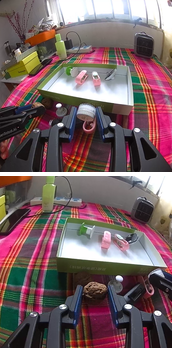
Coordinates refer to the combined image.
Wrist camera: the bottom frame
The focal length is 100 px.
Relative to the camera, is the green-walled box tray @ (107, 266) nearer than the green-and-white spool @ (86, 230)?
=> yep
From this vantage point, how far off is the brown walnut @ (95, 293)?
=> approximately 10.4 centimeters
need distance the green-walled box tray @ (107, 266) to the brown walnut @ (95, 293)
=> approximately 6.7 centimeters
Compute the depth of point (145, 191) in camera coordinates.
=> approximately 50.2 centimeters
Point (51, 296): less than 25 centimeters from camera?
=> yep
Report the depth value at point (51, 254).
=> approximately 19.2 centimeters
